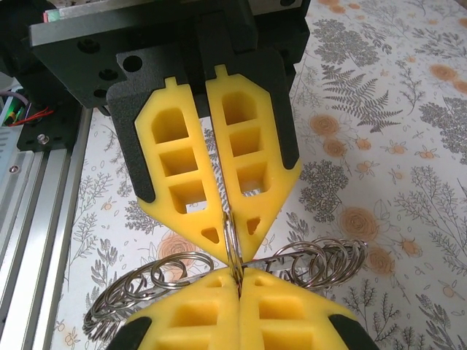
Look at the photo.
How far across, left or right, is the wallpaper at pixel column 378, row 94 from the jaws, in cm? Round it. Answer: right 22
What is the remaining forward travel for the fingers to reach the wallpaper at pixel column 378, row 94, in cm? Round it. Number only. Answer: 36
